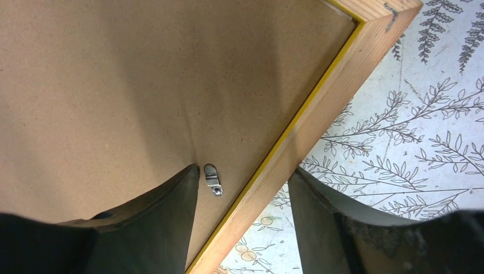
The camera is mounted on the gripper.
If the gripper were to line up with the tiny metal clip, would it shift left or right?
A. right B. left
B
